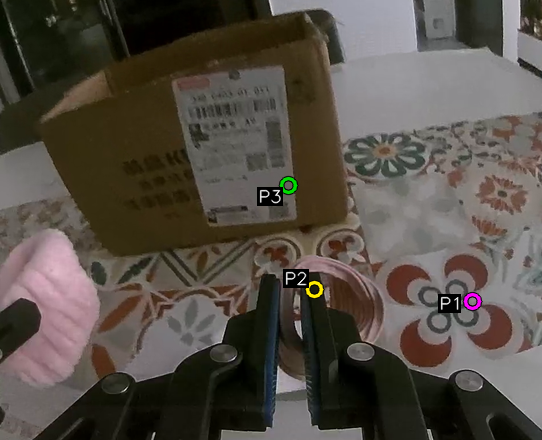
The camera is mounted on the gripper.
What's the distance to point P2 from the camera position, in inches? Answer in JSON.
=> {"estimate_in": 4.1}
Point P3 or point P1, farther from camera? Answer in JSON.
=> {"estimate": "point P3"}
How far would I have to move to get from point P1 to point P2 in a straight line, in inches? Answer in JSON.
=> {"estimate_in": 6.4}
